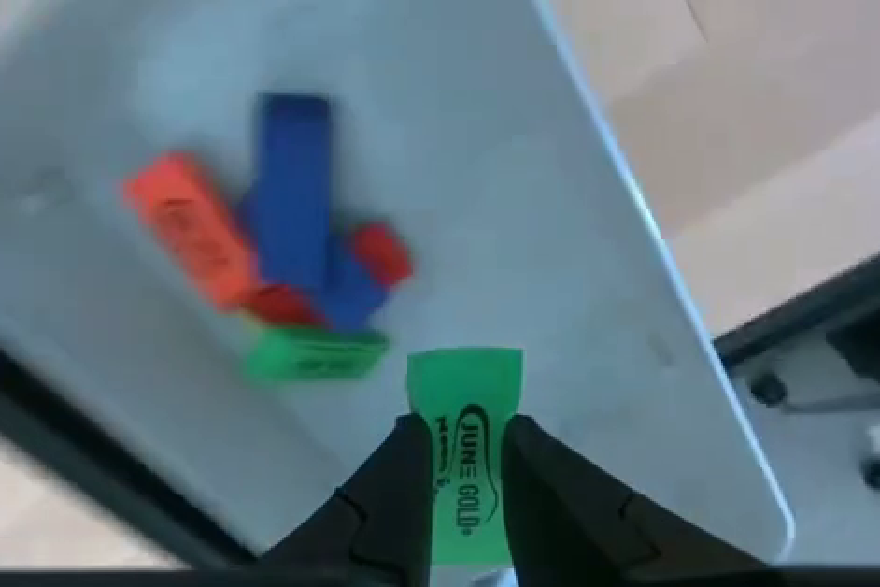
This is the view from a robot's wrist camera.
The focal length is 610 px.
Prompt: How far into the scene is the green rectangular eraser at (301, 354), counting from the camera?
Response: 7.4 inches

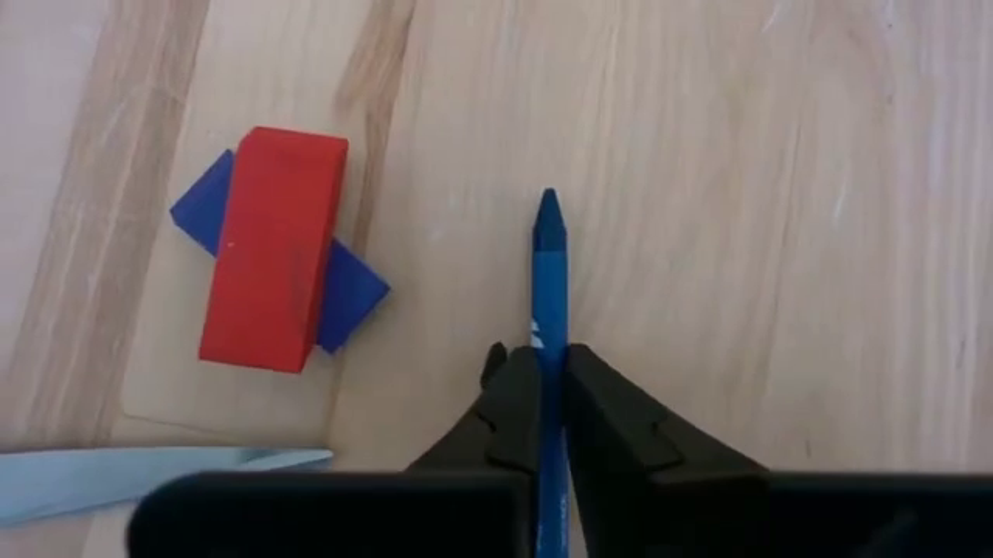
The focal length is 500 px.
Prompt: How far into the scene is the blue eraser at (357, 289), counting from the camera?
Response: 3.9 inches

